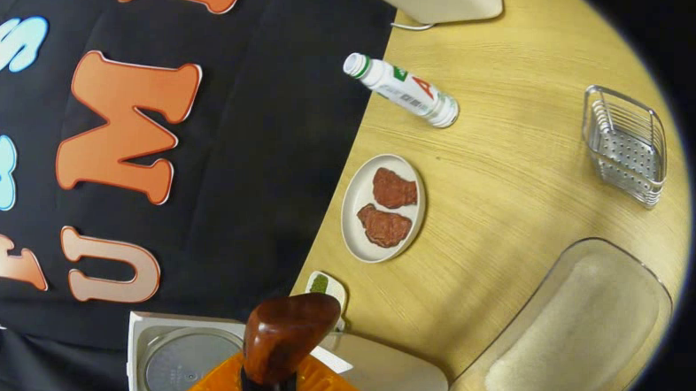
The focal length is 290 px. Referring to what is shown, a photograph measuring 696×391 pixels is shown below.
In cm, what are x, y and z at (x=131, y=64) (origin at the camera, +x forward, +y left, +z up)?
(40.4, 41.9, 34.4)

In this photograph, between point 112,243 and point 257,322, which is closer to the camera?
point 257,322

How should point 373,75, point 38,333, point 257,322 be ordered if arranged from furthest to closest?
point 38,333
point 373,75
point 257,322

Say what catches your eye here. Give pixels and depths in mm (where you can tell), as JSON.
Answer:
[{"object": "dark reddish-brown wooden spoon", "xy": [282, 333], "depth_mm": 69}, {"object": "shiny perforated metal chopstick holder", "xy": [626, 143]}, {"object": "green cap", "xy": [357, 66], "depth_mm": 333}]

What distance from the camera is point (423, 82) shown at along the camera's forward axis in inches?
14.71

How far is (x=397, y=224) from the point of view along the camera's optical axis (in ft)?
1.560

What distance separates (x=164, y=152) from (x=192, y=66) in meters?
0.232

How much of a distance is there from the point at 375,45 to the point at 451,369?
78.9cm

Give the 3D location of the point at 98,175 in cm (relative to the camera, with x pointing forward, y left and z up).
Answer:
(45.0, 55.0, 7.2)

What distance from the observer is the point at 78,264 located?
47.8 centimetres

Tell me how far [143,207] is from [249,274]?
0.385m

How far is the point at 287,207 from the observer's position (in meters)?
0.727

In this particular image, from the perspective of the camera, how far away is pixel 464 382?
10.88 inches

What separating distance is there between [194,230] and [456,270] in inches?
23.71

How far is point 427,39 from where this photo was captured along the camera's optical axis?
48.7 centimetres

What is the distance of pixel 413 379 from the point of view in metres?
0.236

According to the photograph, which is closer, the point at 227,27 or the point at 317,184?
the point at 227,27

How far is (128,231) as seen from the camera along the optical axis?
536 millimetres
